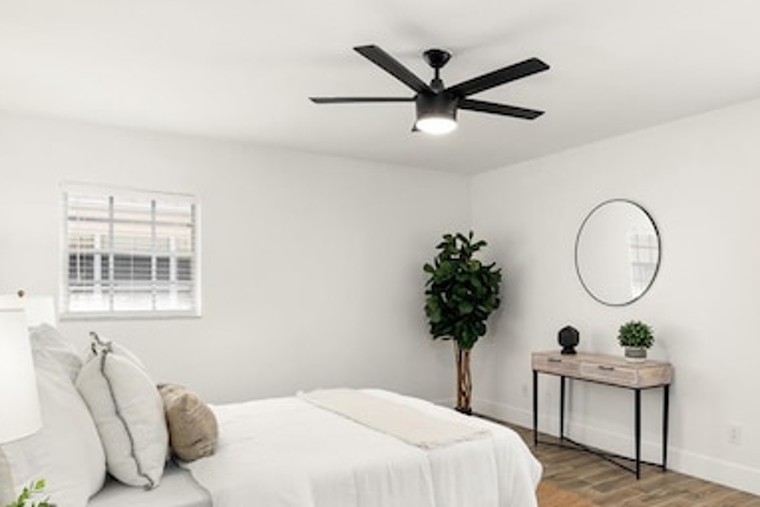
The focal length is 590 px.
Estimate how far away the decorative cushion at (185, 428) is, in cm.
234.8
